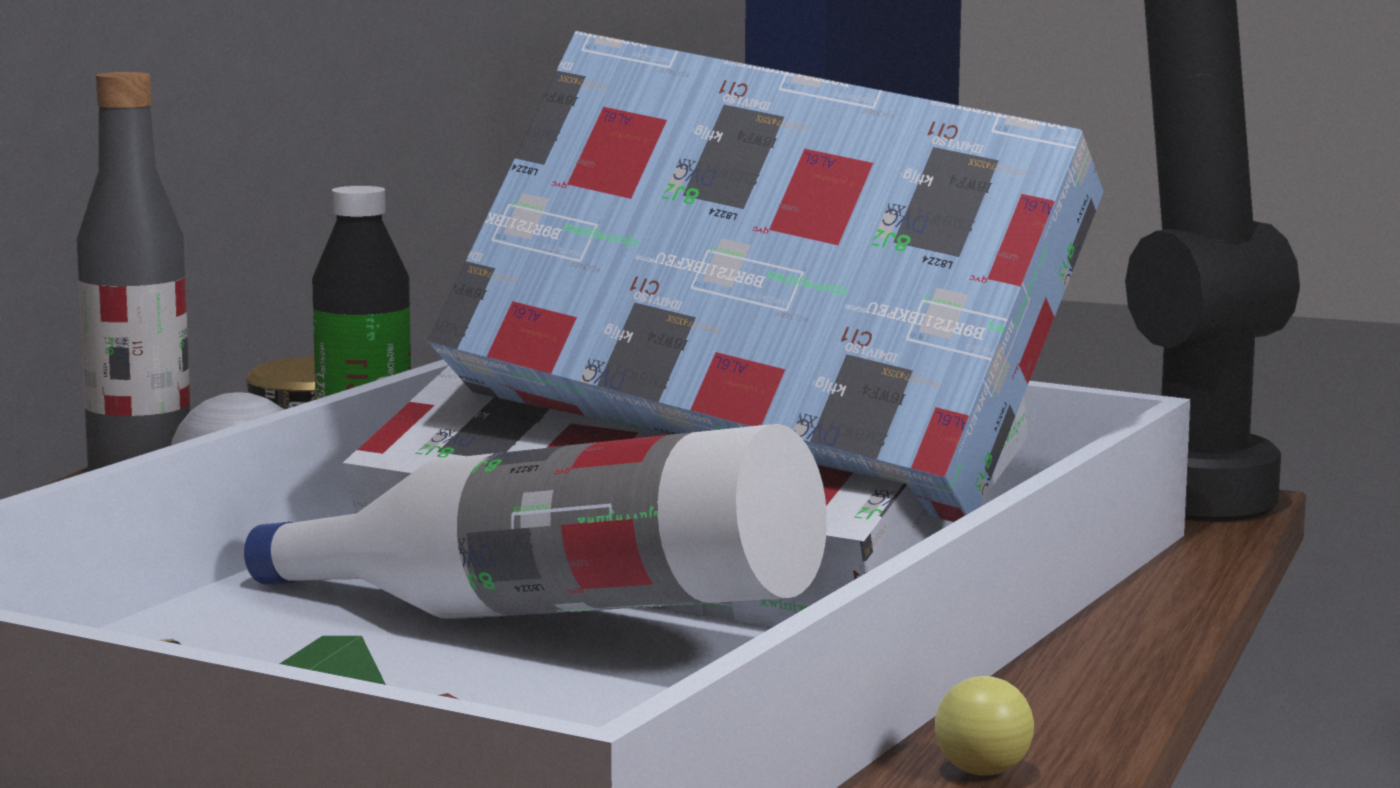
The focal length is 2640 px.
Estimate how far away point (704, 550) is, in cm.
113.1
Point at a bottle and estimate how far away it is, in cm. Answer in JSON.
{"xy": [130, 287], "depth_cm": 149.0}
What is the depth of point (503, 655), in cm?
120.5
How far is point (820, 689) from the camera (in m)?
1.031
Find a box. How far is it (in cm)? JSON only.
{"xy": [774, 263], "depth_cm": 128.0}
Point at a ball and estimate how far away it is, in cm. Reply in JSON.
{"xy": [984, 725], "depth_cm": 104.7}
